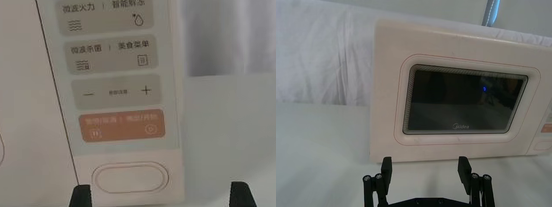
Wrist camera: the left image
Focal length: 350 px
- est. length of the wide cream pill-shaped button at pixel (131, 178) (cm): 5.7
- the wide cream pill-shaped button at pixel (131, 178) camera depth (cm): 26.4
